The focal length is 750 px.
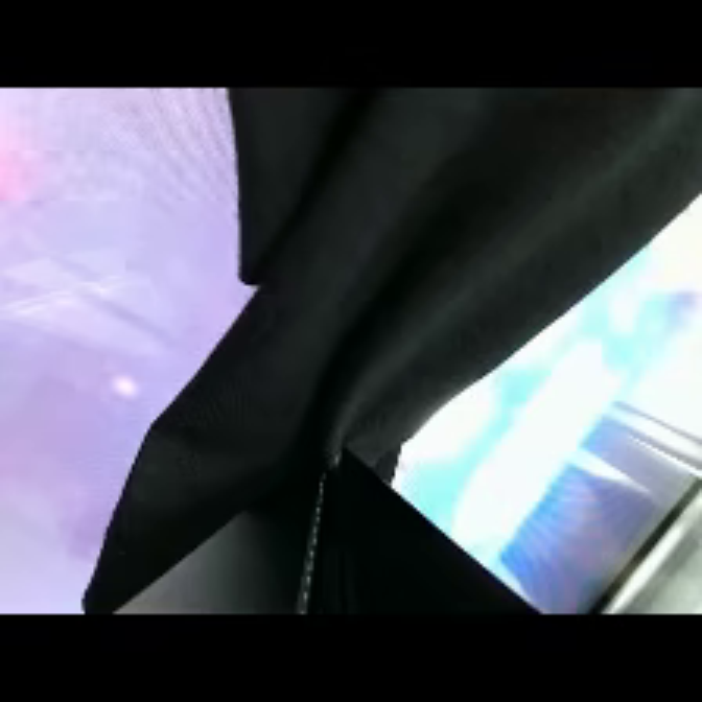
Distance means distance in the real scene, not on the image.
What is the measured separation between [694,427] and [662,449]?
0.02m

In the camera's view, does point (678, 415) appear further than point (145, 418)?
Yes

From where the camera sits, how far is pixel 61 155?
6.42 inches

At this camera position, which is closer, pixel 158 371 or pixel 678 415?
pixel 158 371

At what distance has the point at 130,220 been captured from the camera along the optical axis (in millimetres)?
174

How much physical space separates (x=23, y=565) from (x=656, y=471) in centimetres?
23.5

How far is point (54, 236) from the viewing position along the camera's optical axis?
16.8 cm

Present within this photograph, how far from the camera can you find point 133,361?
0.19 meters

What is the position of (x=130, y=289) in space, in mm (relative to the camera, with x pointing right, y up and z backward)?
(-47, 17, -180)

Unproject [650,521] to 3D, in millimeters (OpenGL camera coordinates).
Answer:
(132, -65, -309)

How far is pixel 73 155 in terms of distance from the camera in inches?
6.47

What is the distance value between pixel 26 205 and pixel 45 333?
0.03 metres

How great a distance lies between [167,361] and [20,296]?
38 millimetres

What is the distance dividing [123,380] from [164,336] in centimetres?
1.5

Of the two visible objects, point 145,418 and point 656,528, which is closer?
point 145,418

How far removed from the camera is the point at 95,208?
170 millimetres

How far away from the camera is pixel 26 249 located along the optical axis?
6.55 inches

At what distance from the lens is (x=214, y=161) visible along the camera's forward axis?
0.18 metres

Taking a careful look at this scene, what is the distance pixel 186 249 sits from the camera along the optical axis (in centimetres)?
18.2

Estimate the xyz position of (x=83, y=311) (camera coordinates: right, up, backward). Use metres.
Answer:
(-0.057, 0.012, -0.176)

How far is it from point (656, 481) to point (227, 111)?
227 millimetres
